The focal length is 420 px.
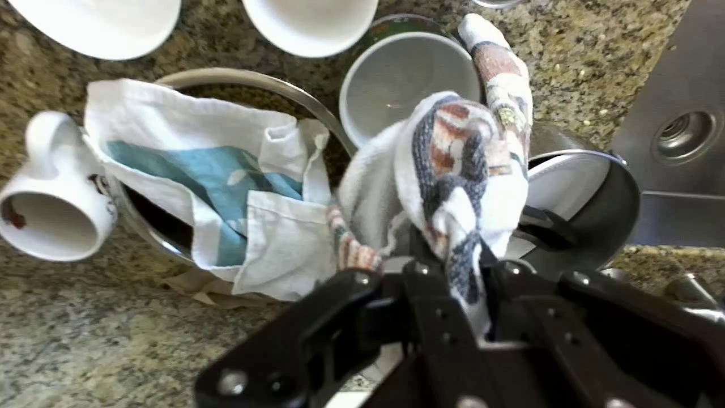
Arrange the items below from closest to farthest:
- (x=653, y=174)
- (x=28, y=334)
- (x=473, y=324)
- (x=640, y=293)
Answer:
(x=640, y=293)
(x=473, y=324)
(x=28, y=334)
(x=653, y=174)

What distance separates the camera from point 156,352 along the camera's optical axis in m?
0.523

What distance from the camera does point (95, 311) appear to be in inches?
21.88

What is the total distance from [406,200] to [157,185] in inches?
12.33

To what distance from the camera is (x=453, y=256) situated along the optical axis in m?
0.135

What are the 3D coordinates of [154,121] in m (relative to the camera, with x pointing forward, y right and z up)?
(0.352, -0.178, 0.070)

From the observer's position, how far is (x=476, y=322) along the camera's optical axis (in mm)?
134

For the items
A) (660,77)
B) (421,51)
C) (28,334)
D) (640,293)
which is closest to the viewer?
(640,293)

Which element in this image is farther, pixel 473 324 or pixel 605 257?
pixel 605 257

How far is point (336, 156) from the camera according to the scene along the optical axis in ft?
1.355

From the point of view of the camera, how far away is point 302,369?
88mm

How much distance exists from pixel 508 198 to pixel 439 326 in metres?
0.072

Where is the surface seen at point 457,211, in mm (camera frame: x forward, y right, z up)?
(139, 31, -2)

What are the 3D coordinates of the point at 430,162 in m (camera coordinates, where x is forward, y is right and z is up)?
(0.150, 0.023, 0.015)

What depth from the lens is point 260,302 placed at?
57.9 centimetres

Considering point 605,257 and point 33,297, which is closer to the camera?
point 605,257

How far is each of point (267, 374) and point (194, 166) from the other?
1.092 ft

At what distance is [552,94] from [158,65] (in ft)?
1.326

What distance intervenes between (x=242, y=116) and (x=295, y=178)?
0.080 m

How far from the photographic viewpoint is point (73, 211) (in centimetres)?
40.5

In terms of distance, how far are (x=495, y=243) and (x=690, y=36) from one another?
0.653 m

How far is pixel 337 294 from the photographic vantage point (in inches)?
4.42

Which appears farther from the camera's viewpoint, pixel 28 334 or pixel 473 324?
pixel 28 334
